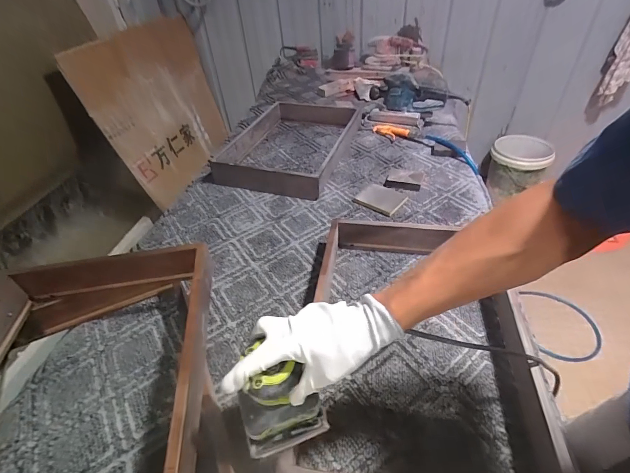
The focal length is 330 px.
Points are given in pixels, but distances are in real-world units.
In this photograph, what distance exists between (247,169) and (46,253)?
4.730 ft

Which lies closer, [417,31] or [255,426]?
[255,426]

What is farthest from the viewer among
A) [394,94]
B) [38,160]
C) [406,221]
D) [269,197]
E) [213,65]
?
[213,65]

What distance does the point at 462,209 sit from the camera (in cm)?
91.5

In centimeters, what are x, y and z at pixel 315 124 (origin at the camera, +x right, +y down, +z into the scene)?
(0.1, -46.2, 137.9)

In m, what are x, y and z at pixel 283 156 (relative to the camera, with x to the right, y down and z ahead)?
(-0.113, -0.283, 1.190)

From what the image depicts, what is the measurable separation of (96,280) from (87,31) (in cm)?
149.7

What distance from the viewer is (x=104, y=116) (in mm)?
1514

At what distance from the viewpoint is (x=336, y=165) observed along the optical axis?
1101 mm

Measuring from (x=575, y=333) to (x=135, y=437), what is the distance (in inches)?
66.16

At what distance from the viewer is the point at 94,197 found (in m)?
1.947

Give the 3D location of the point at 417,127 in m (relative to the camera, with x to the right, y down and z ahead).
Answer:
(0.381, -0.408, 1.249)

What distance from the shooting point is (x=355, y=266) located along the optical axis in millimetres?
773

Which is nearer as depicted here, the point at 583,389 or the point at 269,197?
the point at 269,197

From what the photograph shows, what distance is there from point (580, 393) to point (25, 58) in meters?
2.604

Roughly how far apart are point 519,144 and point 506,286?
1.991m

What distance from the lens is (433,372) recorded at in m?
0.575

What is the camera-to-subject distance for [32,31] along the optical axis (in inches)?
51.84

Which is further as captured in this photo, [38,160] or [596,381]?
[38,160]

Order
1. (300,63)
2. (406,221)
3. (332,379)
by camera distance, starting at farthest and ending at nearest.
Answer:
1. (300,63)
2. (406,221)
3. (332,379)

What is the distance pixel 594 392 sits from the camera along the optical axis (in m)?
1.321

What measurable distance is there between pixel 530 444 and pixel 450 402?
0.253 metres

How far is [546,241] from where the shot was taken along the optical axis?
33.3cm
